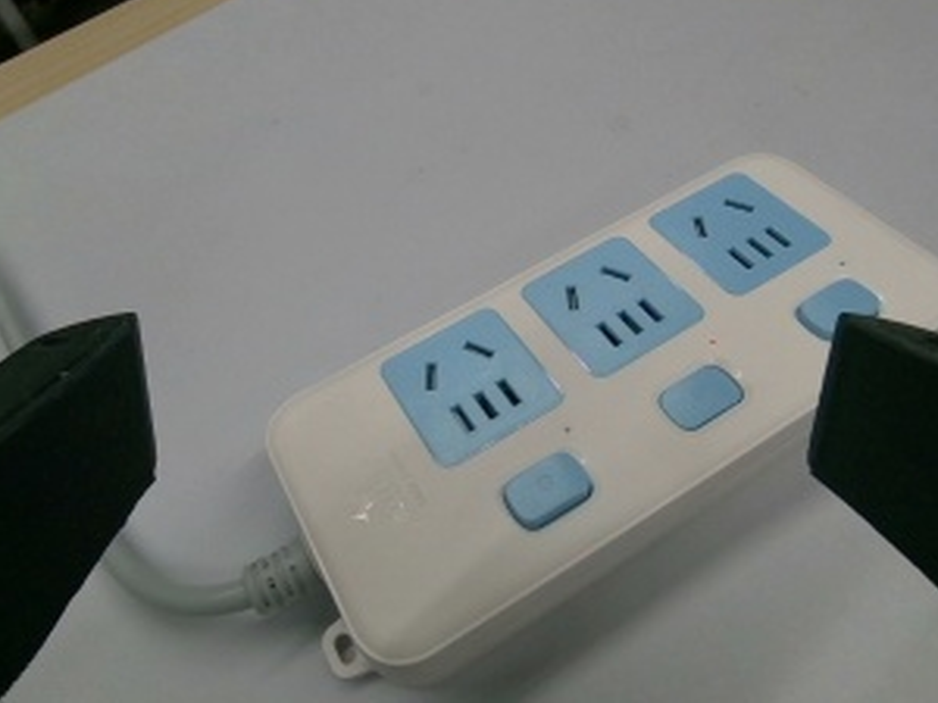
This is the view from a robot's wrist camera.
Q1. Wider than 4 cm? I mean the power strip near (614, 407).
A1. yes

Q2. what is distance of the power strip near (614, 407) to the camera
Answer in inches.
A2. around 6.1 in

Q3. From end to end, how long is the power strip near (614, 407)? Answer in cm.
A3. around 16.4 cm

